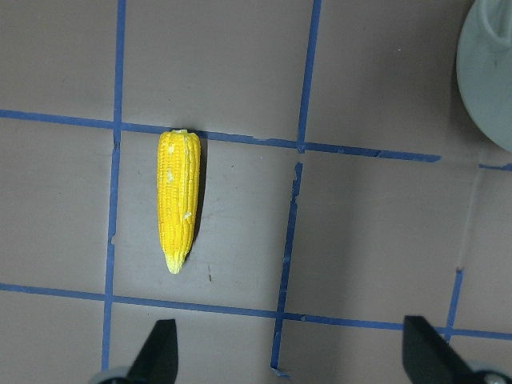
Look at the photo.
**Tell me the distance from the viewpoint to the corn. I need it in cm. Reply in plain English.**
The estimated depth of the corn from the camera is 44cm.

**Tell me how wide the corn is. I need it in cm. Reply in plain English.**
A gripper closing on the corn needs an opening of about 5cm.

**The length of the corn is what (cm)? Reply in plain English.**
In real life, the corn is about 19cm long.

